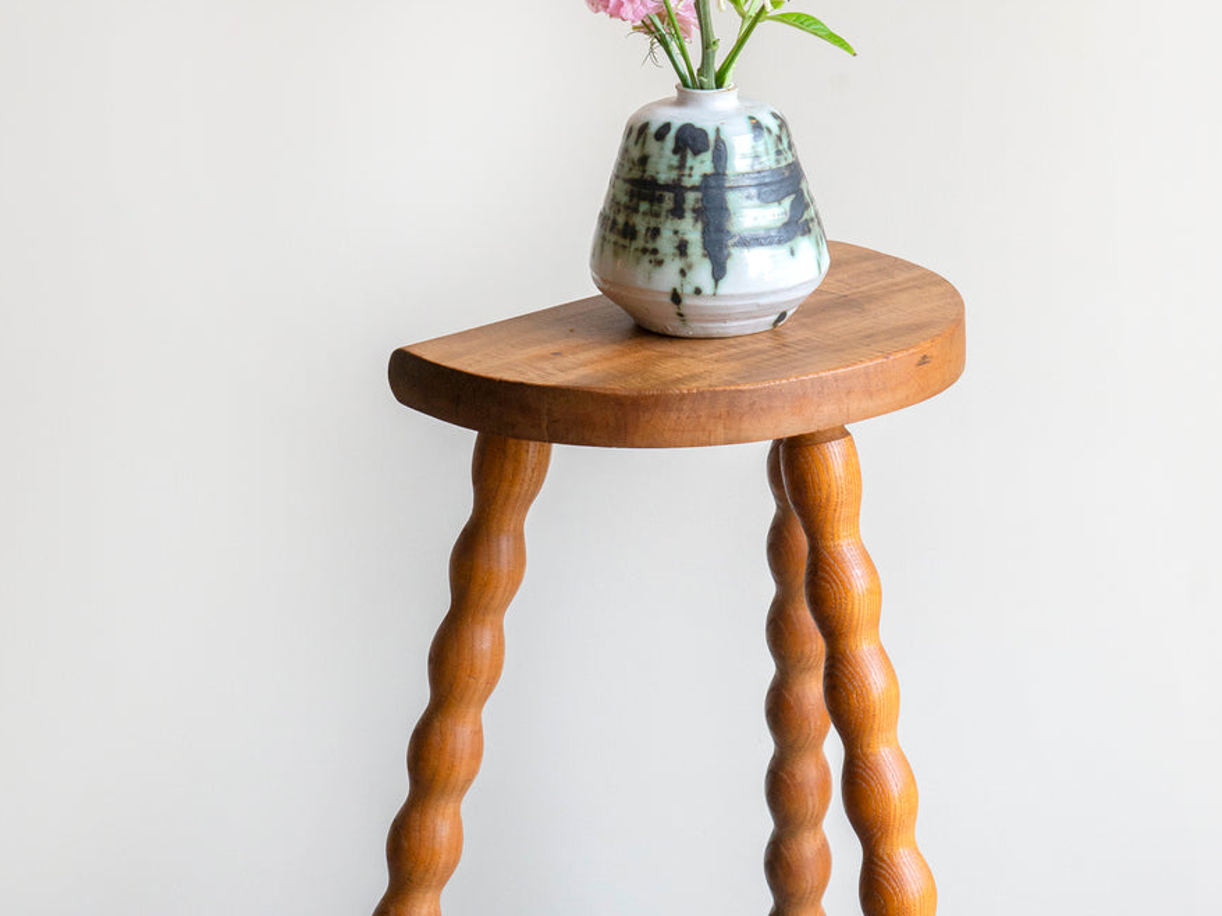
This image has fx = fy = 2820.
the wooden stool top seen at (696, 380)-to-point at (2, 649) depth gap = 32 centimeters.
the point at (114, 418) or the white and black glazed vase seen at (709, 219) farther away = The point at (114, 418).
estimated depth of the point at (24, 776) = 164 centimeters.
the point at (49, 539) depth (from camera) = 161 centimeters.
